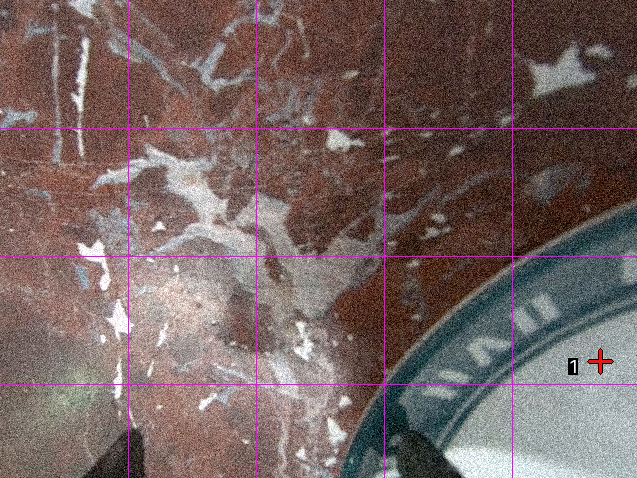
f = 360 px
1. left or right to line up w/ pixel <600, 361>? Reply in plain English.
Confirmed: right.
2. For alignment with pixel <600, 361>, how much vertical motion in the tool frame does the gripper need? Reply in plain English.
Just 26 mm up.
